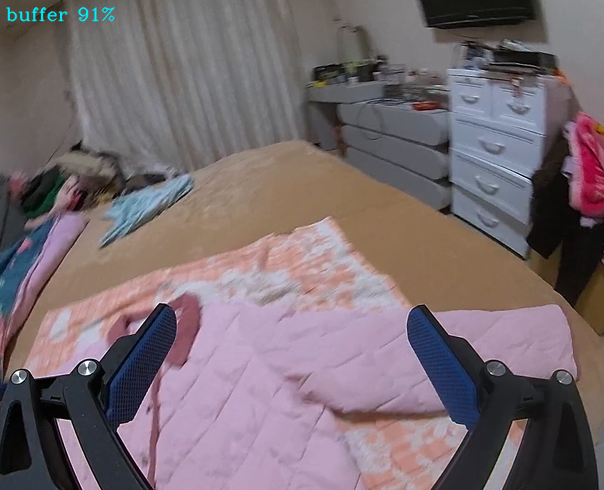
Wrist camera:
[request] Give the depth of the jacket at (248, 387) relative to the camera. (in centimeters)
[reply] 37.4 cm
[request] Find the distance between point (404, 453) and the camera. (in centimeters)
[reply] 26.3 cm
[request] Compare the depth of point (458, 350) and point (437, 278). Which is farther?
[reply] point (437, 278)
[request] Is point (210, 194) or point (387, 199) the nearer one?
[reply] point (387, 199)
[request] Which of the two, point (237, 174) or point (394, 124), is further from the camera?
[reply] point (394, 124)
